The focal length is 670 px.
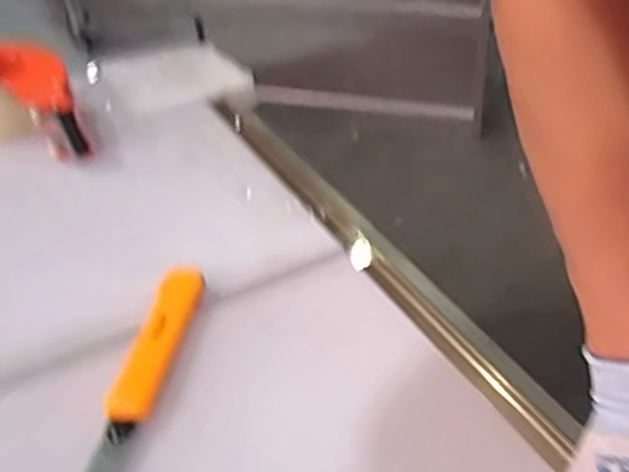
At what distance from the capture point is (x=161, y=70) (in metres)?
0.851

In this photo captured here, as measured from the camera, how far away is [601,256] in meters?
0.357

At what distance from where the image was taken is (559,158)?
35.6 centimetres

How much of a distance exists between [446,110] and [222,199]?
1.247 m

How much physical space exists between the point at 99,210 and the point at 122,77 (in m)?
0.196

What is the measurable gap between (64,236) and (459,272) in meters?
0.870

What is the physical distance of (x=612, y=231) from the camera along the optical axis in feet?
1.155

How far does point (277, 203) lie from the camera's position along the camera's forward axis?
0.667 meters

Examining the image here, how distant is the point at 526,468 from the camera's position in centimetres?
39.4

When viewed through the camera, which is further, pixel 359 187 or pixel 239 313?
pixel 359 187

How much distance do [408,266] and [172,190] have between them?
253 mm

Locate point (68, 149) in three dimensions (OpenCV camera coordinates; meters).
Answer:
(-0.227, -0.079, 0.713)

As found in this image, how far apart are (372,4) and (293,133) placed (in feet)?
1.291

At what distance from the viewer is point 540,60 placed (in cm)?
34.1

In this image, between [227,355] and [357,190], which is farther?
[357,190]

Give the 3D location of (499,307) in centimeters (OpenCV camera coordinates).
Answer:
(36.8, 14.1, 127.2)

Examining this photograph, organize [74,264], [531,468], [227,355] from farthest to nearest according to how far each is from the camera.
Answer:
[74,264] > [227,355] > [531,468]

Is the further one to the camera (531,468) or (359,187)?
(359,187)

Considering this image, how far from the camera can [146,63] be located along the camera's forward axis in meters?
0.872

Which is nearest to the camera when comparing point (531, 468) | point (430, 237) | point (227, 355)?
point (531, 468)

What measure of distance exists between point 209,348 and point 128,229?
0.201m

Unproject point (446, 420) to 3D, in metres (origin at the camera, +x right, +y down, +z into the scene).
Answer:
(0.093, 0.130, 0.452)

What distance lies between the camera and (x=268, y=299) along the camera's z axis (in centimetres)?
56.0
